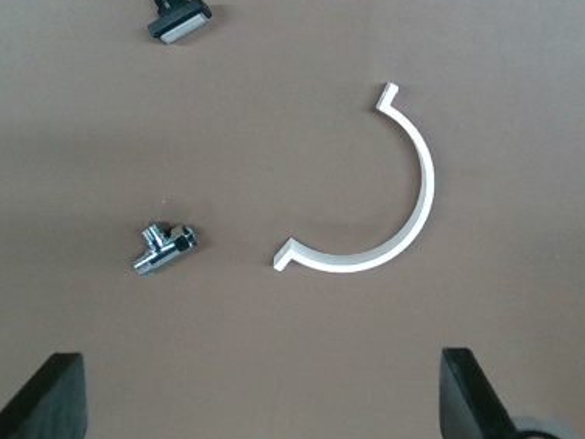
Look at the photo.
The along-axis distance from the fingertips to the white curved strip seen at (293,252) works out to 14.7 in.
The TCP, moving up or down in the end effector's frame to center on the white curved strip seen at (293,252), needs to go 3.0 in down.
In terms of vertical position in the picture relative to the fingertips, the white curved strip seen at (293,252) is further up.
